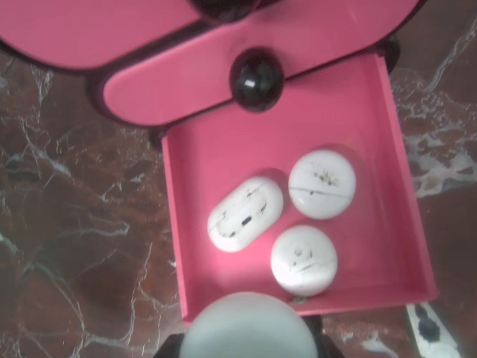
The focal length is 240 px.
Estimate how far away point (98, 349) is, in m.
0.24
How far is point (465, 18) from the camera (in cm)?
20.1
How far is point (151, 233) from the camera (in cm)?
24.2
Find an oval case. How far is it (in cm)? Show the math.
Pixel: (244, 213)
Edge pixels: (212, 242), (277, 186)
Size in pixels = √((277 - 212)² + (242 - 186)²) = 86 px
True size ≈ 6.5 cm
Distance from the camera = focal length · true size / size in pixels = 240 · 6.5 / 86 = 18.1 cm
